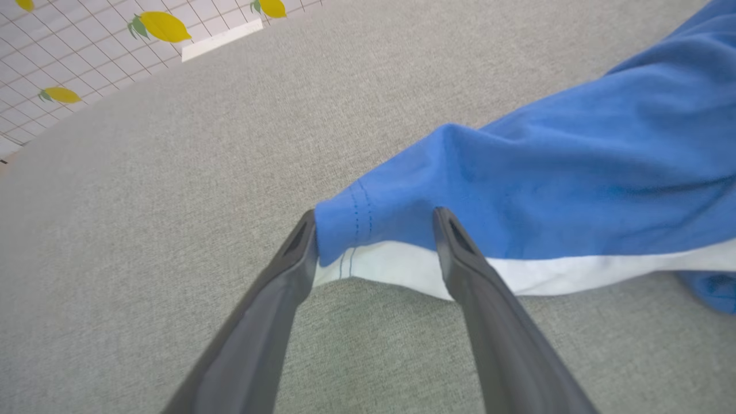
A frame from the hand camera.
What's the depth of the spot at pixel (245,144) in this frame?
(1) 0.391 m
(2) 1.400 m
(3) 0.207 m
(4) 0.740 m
3

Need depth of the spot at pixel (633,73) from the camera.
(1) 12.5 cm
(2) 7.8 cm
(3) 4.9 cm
1

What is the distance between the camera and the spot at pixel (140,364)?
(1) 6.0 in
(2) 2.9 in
1

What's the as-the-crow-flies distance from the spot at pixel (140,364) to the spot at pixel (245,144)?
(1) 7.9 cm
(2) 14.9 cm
2

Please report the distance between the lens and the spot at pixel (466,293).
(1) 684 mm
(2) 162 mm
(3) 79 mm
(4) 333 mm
3

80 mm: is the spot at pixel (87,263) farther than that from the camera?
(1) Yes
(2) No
1

